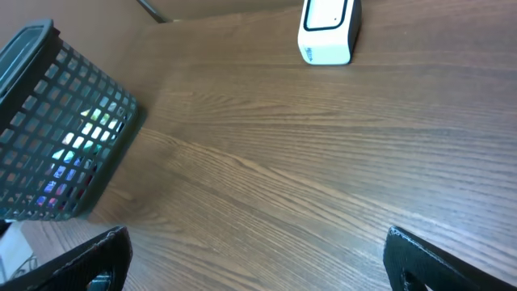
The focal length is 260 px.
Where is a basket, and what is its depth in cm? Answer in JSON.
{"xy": [36, 89], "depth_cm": 49.8}
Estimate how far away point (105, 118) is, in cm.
61.4
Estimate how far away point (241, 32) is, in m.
0.660
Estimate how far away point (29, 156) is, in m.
0.504
